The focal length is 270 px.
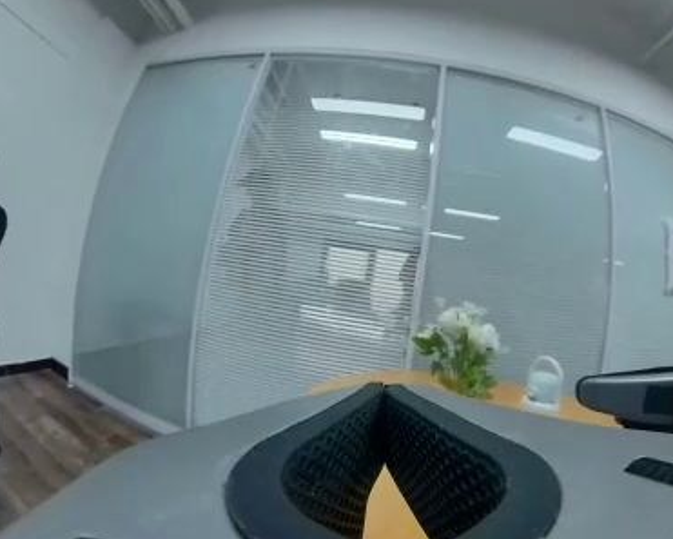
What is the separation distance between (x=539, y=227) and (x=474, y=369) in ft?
3.468

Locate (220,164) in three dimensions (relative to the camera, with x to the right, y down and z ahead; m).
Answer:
(-0.648, -0.565, 1.412)

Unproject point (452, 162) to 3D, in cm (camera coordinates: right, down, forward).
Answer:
(56.6, -53.2, 121.3)

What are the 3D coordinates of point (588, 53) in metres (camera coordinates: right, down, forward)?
(1.685, -1.492, 1.070)

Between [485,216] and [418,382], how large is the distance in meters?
0.822

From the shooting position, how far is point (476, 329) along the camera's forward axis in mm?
469

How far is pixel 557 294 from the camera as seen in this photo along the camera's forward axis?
108.5 cm

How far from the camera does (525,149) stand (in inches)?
45.30

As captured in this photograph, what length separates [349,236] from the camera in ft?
4.182

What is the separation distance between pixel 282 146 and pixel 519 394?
1557 mm

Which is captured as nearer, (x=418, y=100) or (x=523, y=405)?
(x=523, y=405)

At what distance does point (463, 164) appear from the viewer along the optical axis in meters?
1.203

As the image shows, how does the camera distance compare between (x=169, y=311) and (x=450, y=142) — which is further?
(x=169, y=311)

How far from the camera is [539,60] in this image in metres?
1.139

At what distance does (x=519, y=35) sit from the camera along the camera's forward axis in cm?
116.2

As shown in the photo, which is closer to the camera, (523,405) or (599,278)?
(523,405)

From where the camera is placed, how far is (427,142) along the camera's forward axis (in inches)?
48.89

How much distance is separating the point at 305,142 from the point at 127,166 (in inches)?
47.67

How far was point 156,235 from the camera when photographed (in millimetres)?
1445

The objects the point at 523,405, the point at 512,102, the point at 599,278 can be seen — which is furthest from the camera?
the point at 512,102

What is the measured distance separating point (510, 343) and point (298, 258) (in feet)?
3.576

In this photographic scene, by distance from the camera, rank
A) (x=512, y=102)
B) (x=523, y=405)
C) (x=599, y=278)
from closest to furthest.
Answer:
(x=523, y=405), (x=599, y=278), (x=512, y=102)

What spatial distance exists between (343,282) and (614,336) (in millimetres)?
1468
